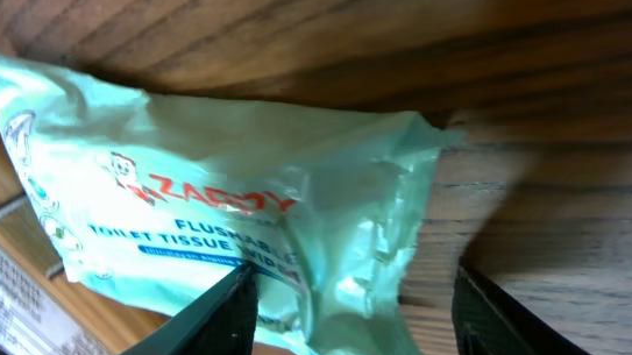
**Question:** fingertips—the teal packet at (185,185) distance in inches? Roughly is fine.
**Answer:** 2 inches

